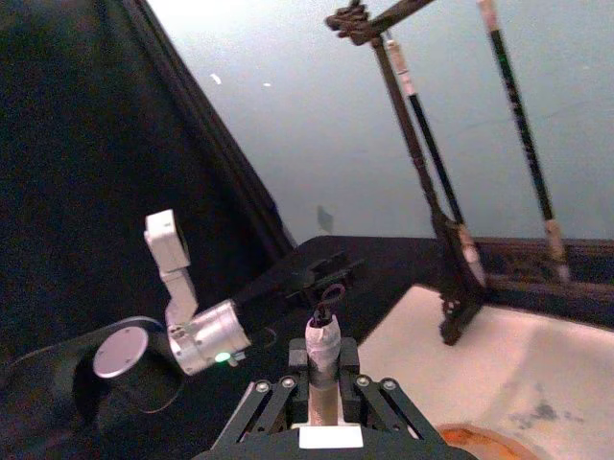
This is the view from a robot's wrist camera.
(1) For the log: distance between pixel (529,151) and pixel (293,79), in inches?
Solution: Close to 20.3 inches.
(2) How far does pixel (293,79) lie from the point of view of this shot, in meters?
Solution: Depth: 0.711 meters.
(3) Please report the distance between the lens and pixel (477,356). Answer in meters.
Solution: 0.395 meters from the camera.
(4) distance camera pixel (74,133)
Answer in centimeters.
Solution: Around 82.2 centimeters.
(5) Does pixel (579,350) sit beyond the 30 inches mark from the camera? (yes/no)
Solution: no
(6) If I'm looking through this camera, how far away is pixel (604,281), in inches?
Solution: 12.5 inches, roughly.
